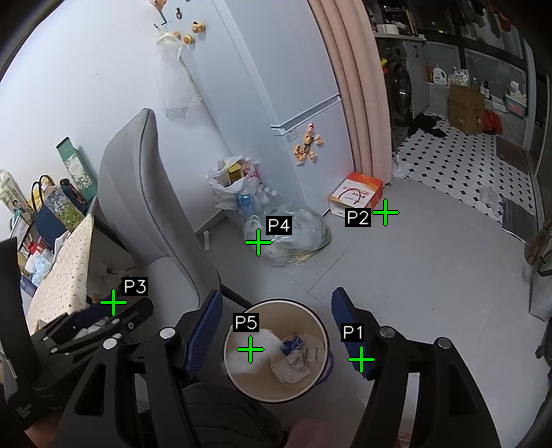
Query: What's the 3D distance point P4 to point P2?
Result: Around 695 mm.
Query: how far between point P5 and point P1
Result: Around 536 mm.
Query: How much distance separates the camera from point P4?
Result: Around 966 mm.
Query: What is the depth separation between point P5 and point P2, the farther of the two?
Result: Around 513 mm.
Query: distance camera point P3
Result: Around 177 mm.
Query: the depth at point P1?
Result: Around 67 mm.
